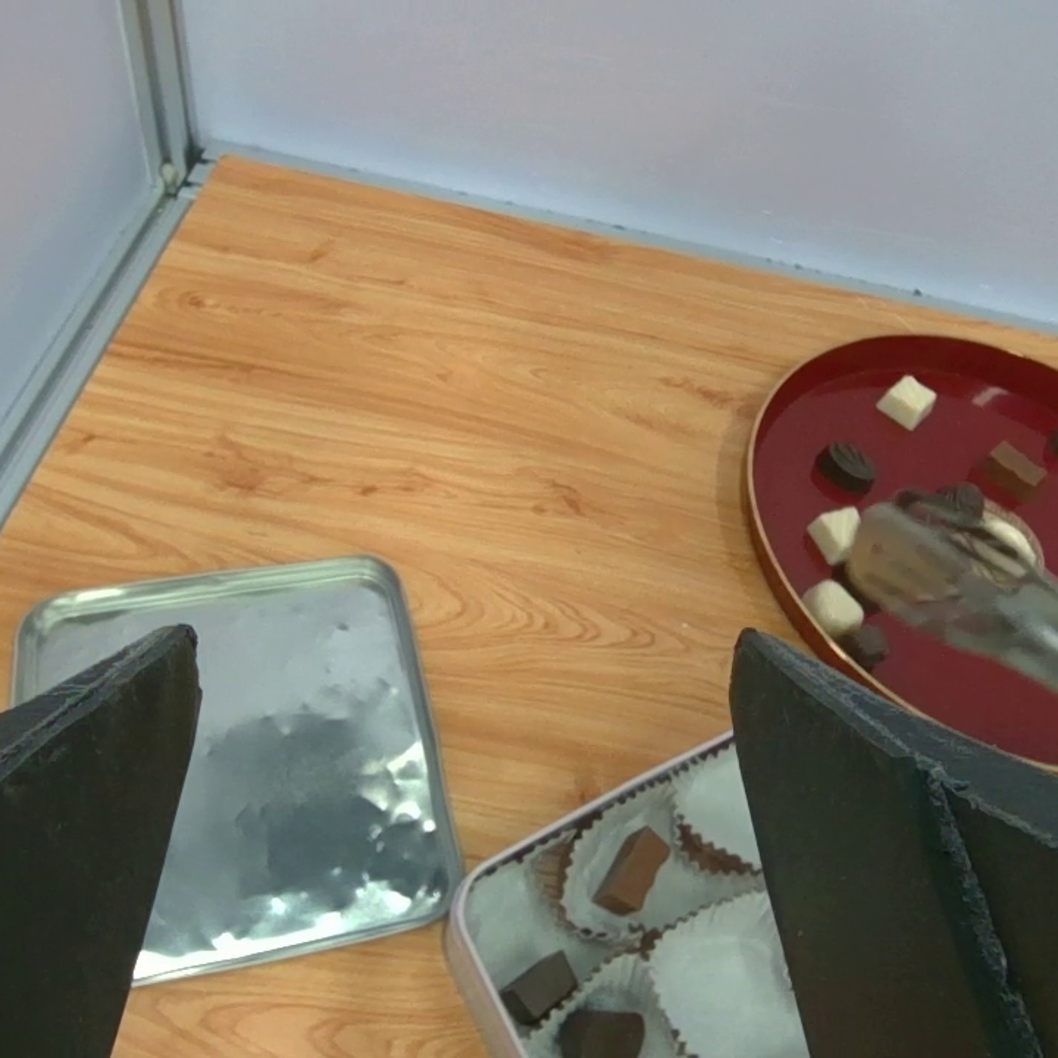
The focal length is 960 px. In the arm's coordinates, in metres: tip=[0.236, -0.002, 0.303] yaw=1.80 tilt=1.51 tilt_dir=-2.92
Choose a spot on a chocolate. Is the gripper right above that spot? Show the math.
Chocolate: at (622, 894)
Going straight down, the gripper lands at: (386, 1011)
Gap right in the picture ≈ 0.095 m
Gap up in the picture ≈ 0.043 m
Picture right, in the arm's axes = (cos(yaw), sin(yaw)) = (cos(1.80), sin(1.80)) = (-0.227, 0.974)
Picture up, in the arm's axes = (-sin(yaw), cos(yaw)) = (-0.974, -0.227)
Move = gap right · picture right + gap up · picture up = 0.095 · (-0.227, 0.974) + 0.043 · (-0.974, -0.227) = (-0.063, 0.083) m
Goal = tip + move = (0.236, -0.002) + (-0.063, 0.083) = (0.173, 0.081) m
Length of the move = √((-0.063)² + 0.083²) = 0.104 m
Lined up (within 0.02 m)? 0.104 ≥ 0.02, so no
